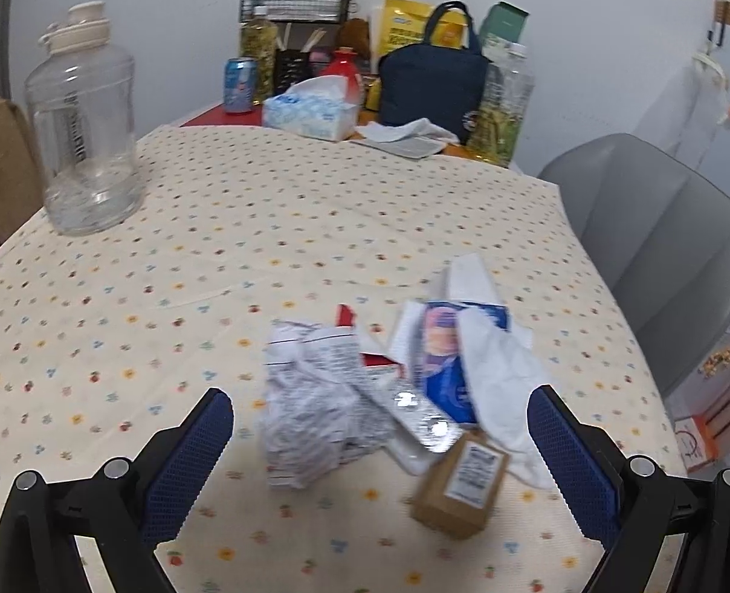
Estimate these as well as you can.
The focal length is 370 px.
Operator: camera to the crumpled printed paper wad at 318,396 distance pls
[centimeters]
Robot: 15.9 cm
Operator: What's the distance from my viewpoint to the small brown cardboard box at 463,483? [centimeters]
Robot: 15.3 cm
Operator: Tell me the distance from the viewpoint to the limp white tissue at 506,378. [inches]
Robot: 7.7 in
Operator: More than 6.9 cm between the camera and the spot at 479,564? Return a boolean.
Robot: true
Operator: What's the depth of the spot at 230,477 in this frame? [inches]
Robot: 6.5 in
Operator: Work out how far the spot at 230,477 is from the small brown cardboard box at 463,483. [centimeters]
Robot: 11.5 cm
